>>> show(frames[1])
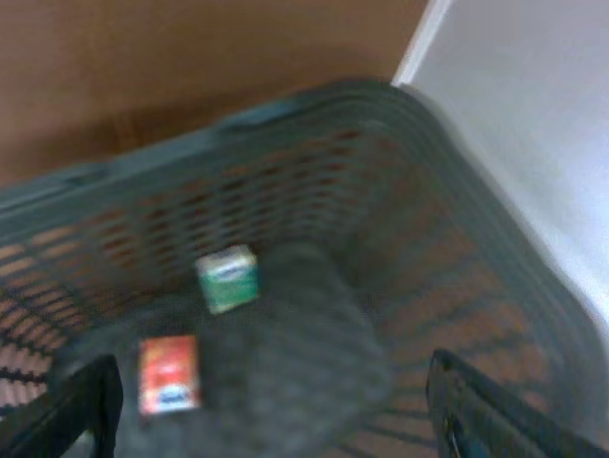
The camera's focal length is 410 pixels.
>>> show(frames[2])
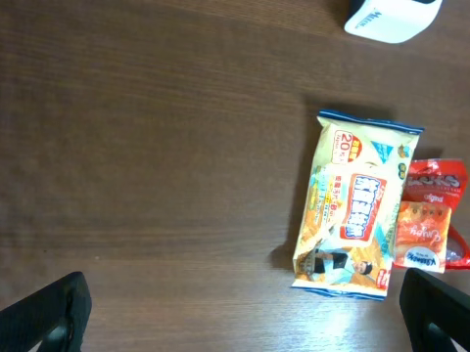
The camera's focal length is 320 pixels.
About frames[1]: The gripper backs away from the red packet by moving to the right.
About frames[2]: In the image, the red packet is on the right.
